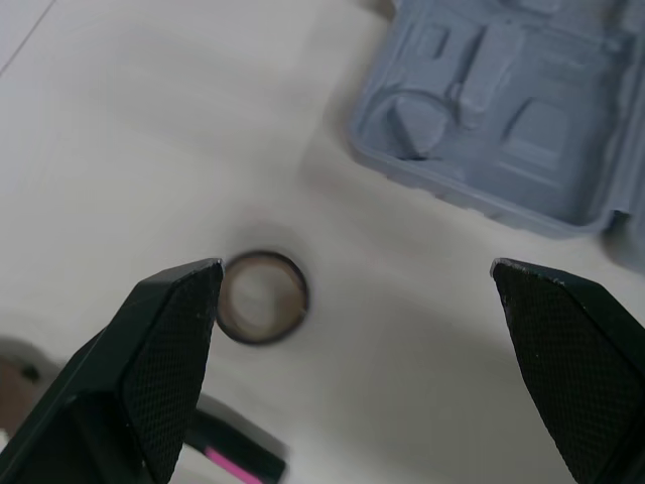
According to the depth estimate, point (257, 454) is 15.6 cm from the camera.
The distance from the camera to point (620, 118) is 18.5 cm.
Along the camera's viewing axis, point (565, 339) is 7.3 cm out.
